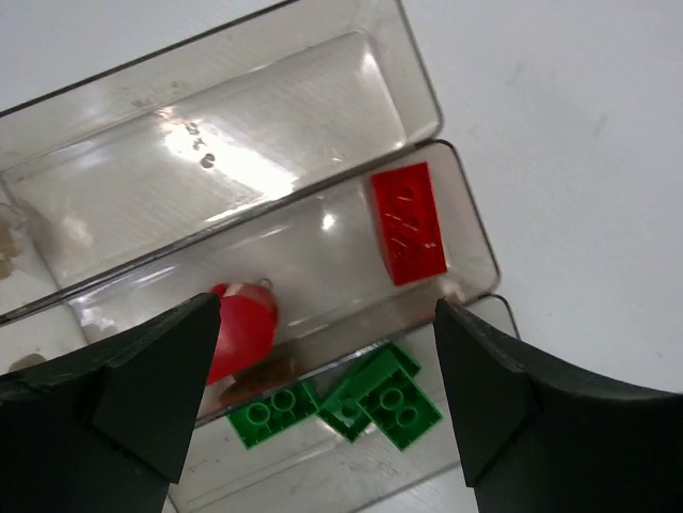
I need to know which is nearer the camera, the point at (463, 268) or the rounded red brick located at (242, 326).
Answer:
the rounded red brick located at (242, 326)
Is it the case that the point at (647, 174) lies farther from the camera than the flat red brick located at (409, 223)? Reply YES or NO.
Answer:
YES
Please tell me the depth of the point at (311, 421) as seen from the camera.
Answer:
26.4 cm
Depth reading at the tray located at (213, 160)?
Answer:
24.0 cm
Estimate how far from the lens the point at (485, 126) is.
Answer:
25.5 cm
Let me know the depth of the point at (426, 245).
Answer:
23.4 cm
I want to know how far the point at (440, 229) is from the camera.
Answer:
23.3 cm
